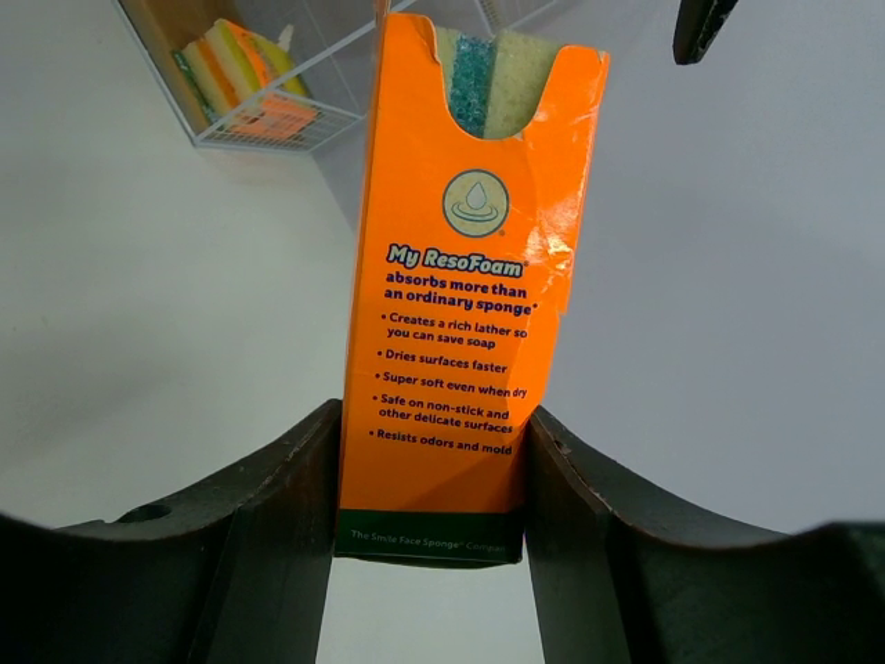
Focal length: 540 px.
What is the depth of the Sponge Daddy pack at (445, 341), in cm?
11.7
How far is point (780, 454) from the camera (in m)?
0.66
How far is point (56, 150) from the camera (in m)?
0.31
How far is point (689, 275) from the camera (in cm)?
62.4
